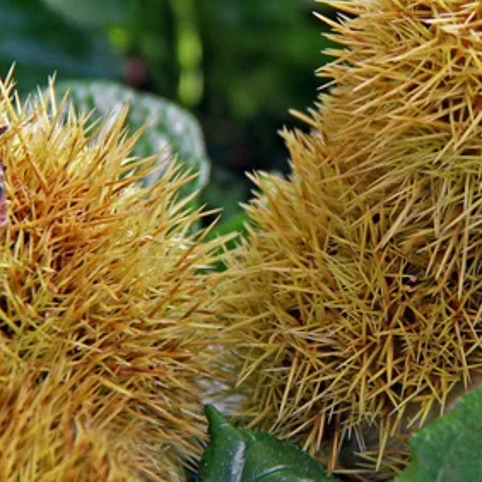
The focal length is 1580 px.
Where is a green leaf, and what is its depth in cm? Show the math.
Pixel: (154, 122)
Edges: (64, 81), (207, 164)
Span in the image = sqrt((207 - 64)^2 + (164 - 81)^2) = 165 px
Physical span: about 2.1 cm
Depth = focal length * physical span / span in the image = 1580 * 2.1 / 165 = 20.1 cm
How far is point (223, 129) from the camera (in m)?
0.265
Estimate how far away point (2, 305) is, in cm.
13.7
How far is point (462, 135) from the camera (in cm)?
14.2
